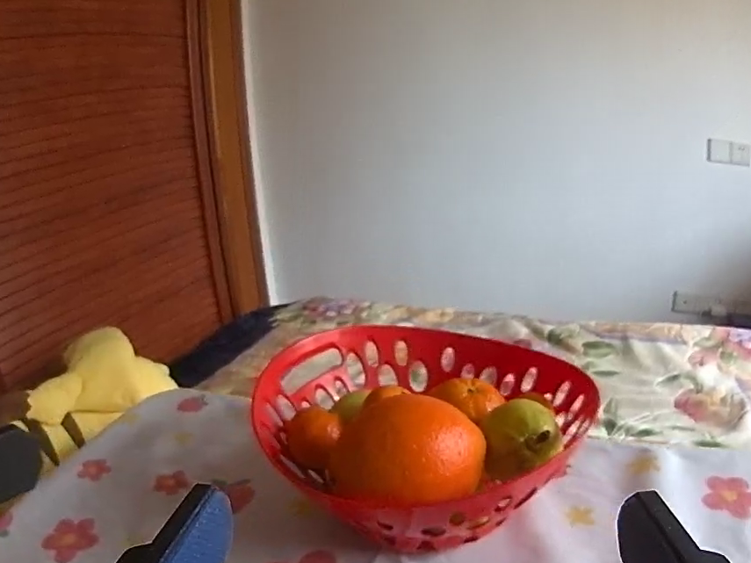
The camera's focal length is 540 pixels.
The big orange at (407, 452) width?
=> 3.3 inches
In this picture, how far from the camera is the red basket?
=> 18.2 inches
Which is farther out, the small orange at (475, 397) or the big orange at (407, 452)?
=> the small orange
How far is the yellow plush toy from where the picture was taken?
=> 26.8 inches
